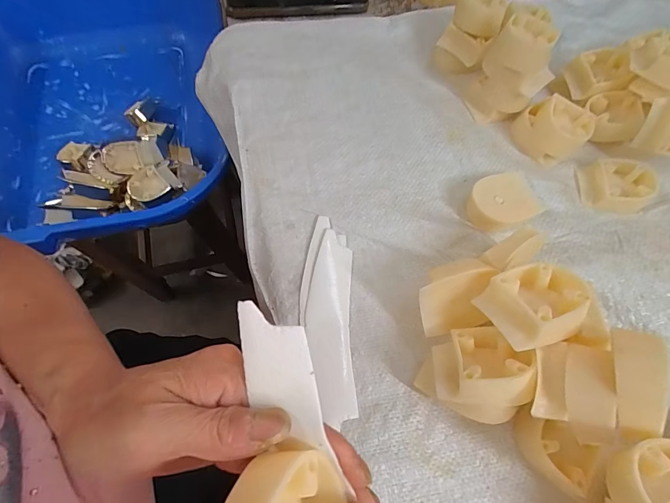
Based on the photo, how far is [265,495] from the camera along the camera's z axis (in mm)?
119

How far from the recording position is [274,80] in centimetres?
38.0

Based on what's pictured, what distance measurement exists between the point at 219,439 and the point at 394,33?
0.446 metres

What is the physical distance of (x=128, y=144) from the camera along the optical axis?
489 millimetres

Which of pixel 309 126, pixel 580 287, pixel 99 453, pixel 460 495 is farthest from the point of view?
pixel 309 126

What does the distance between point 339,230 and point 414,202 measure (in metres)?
0.077

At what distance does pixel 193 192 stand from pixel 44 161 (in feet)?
1.327

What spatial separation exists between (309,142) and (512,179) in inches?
7.63

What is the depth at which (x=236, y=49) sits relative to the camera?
386mm

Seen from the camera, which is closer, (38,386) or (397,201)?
(38,386)

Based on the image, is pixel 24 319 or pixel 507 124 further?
pixel 507 124

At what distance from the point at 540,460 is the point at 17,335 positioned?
0.324m

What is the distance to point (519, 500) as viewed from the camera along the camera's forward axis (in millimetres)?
248

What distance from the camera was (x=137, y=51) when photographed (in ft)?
2.409

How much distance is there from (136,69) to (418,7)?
559mm

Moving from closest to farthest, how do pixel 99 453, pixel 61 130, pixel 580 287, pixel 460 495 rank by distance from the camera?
pixel 99 453 → pixel 580 287 → pixel 460 495 → pixel 61 130

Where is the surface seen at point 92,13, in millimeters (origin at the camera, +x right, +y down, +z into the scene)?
(-557, -547, 842)

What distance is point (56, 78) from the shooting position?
0.689 metres

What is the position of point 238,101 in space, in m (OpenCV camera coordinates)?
(-0.096, -0.149, 0.363)

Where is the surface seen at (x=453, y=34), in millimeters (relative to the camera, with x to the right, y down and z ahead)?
(125, -230, 388)

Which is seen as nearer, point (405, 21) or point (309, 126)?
point (309, 126)

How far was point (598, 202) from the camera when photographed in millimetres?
344

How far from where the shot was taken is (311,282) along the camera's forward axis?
297 millimetres
